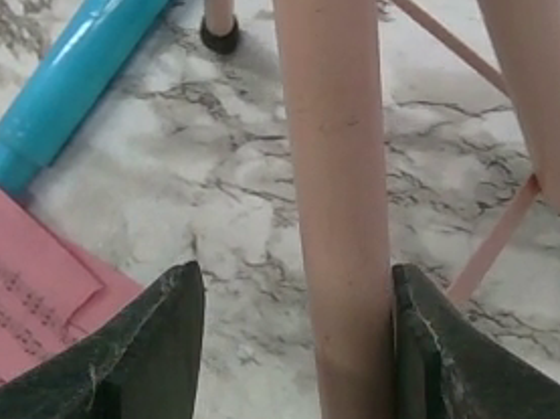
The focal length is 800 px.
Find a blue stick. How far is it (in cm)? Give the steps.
Position in the image: (124, 13)
Endpoints: (78, 8), (138, 47)
Apparent size = sqrt((138 - 78)^2 + (47 - 8)^2) = 72 px
Real size ≈ 3.4 cm
Depth = focal length * real size / apparent size = 800 * 3.4 / 72 = 37.8 cm
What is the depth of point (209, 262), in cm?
34.6
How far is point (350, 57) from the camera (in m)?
0.099
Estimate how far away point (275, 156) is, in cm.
35.6
